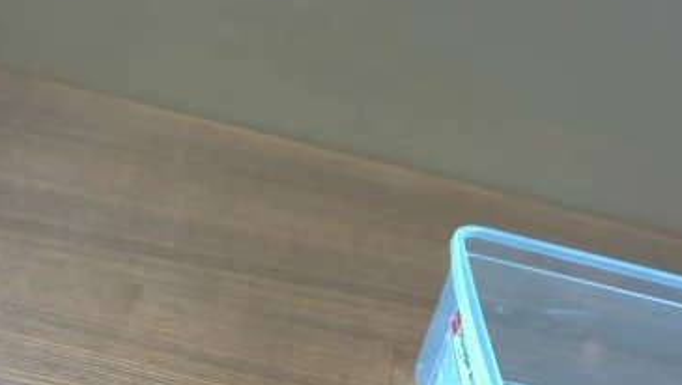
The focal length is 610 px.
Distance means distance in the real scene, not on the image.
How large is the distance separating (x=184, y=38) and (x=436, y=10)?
23.8cm

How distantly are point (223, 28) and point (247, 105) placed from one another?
0.255 feet

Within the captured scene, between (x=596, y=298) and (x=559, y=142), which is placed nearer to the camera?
(x=596, y=298)

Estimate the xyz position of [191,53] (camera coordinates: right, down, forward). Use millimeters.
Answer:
(-146, -135, 586)

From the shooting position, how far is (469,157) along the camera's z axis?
24.83 inches

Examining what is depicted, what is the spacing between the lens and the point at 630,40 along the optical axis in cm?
57.3

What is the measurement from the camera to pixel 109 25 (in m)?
0.575

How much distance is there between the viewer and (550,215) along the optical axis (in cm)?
62.5

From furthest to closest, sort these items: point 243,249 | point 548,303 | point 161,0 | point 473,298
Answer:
point 161,0 > point 243,249 > point 548,303 > point 473,298

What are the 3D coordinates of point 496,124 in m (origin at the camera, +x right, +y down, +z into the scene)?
(0.151, -0.067, 0.614)

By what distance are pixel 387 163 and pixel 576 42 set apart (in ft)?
0.676

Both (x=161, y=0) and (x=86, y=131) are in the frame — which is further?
(x=161, y=0)

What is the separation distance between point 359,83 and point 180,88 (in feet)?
0.586

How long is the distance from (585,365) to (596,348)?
0.013 metres

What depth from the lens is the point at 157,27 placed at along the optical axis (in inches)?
22.66

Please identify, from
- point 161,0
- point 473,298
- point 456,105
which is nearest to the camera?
point 473,298

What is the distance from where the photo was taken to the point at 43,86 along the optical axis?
579mm

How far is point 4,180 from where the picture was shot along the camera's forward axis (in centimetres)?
42.4

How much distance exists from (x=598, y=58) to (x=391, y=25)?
0.194 meters

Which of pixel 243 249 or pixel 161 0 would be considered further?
pixel 161 0

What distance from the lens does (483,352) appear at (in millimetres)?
243

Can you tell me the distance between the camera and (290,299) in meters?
0.395

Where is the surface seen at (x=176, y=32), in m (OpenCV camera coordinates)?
(-0.158, -0.153, 0.578)
